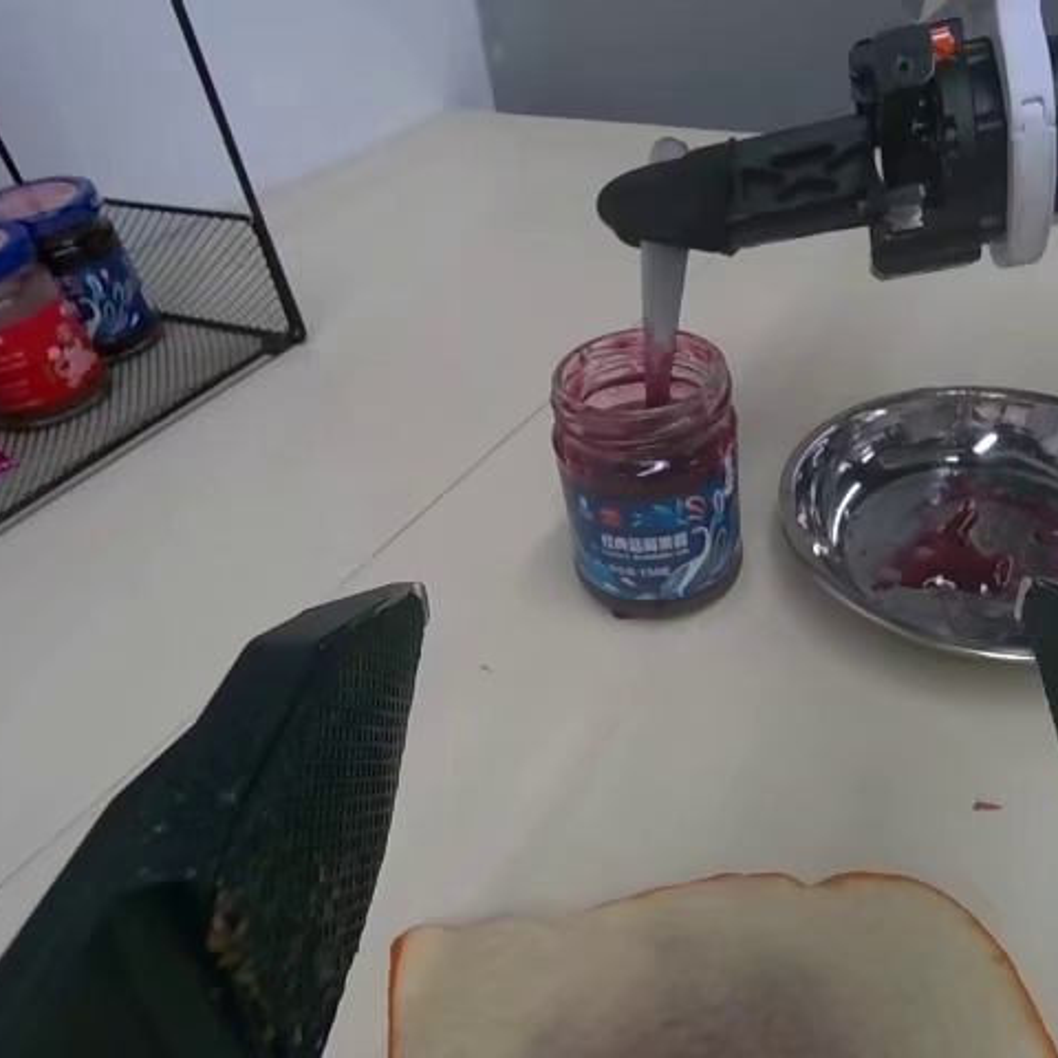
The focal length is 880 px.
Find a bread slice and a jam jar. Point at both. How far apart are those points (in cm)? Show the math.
Bread slice: pixel (730, 964), depth ~ 18.9 cm
Jam jar: pixel (646, 472), depth ~ 24.2 cm
Difference across the image ~ 11.2 cm
Depth difference = 24.2 - 18.9 = 5.3 cm
Straight-line distance = sqrt(difference across the image**2 + depth difference**2) = sqrt(11.2**2 + 5.3**2) = 12.4 cm
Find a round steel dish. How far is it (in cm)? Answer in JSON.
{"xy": [1015, 483], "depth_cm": 30.9}
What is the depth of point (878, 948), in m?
0.188
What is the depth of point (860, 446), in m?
0.318
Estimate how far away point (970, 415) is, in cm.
32.2
